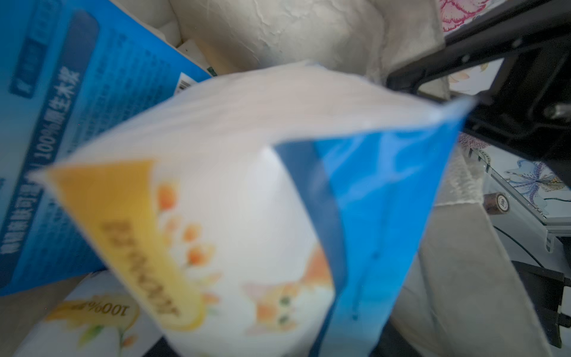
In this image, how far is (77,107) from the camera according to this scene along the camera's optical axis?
83 millimetres

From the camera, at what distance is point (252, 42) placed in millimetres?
147

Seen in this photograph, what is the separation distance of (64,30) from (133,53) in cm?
2.2

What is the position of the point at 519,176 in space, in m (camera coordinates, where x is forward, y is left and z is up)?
(0.526, -0.623, -0.006)

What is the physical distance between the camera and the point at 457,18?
36.1 centimetres

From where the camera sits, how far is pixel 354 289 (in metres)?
0.085

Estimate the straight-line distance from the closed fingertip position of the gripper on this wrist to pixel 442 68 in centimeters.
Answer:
12.8

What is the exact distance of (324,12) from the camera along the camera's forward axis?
123mm

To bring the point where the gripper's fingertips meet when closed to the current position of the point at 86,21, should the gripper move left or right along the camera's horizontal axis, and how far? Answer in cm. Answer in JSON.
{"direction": "left", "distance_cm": 7.6}

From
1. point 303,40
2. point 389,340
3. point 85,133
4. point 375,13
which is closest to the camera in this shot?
point 389,340

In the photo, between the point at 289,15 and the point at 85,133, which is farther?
the point at 289,15

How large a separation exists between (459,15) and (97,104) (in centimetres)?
53.4

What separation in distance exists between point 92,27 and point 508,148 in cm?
21.1

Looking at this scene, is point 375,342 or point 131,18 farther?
point 131,18

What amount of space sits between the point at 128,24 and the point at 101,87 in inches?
1.11

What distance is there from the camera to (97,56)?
0.083 m

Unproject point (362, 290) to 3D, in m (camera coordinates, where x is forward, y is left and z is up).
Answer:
(0.087, -0.034, -0.047)

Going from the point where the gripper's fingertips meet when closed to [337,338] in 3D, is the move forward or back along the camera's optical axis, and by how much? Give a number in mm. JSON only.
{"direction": "back", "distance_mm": 40}

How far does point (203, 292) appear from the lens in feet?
0.162

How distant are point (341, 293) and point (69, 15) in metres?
0.142

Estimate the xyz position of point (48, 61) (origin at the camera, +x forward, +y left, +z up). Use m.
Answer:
(0.073, 0.085, 0.038)

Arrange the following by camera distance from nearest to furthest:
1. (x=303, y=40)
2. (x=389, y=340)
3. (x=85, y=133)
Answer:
1. (x=389, y=340)
2. (x=85, y=133)
3. (x=303, y=40)

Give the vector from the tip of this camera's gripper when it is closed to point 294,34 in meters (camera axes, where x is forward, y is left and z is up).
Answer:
(0.039, -0.008, 0.138)

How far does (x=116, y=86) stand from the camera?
0.297 feet

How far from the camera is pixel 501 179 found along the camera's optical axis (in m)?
0.530

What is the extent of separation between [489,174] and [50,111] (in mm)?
783

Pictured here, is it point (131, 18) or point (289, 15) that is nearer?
point (131, 18)
